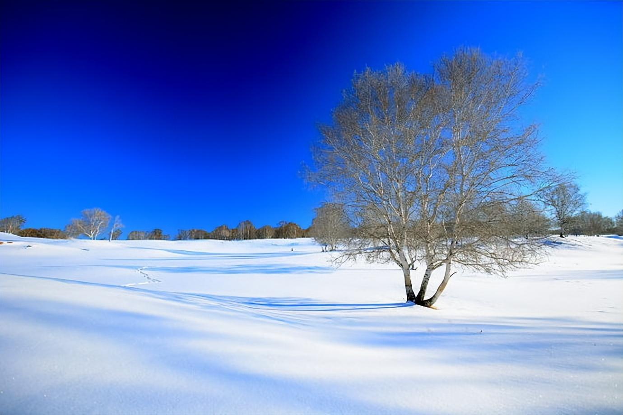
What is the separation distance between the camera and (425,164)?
786 centimetres

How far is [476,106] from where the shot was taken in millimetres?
7586

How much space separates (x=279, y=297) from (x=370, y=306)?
10.4ft

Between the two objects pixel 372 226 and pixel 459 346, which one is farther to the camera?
pixel 372 226

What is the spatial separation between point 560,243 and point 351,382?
7.97 metres

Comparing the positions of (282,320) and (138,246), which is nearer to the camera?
(282,320)

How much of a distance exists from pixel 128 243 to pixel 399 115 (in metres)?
56.8

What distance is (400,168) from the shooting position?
26.0 feet

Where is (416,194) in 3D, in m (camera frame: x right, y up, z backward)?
(3.14, 0.40, -7.74)

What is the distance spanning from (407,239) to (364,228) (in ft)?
4.21

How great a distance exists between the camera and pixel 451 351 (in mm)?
3684

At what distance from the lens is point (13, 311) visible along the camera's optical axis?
2.91 m

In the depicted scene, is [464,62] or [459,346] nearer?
[459,346]

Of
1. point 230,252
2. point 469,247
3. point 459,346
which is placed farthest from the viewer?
point 230,252

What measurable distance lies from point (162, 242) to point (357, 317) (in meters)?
62.3

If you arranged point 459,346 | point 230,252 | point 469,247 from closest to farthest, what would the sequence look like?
point 459,346 → point 469,247 → point 230,252

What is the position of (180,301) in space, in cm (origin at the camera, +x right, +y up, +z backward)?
(-255, -183, -504)

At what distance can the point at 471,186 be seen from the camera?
7320 mm

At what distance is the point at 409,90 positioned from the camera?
808 cm

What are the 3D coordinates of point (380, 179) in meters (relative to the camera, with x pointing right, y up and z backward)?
(2.18, 0.89, -8.20)

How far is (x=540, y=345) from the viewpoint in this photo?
393 cm

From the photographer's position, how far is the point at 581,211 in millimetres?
12336

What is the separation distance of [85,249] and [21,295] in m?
39.4
